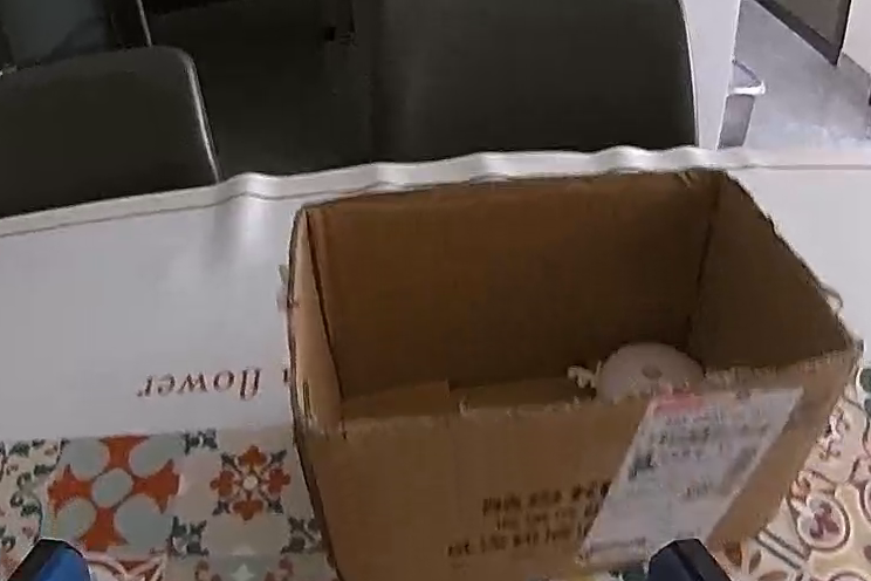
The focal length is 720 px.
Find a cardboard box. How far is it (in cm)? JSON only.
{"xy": [444, 310], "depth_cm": 41.0}
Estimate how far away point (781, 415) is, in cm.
26.3
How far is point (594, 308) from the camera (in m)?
0.406
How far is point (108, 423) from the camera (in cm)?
47.5
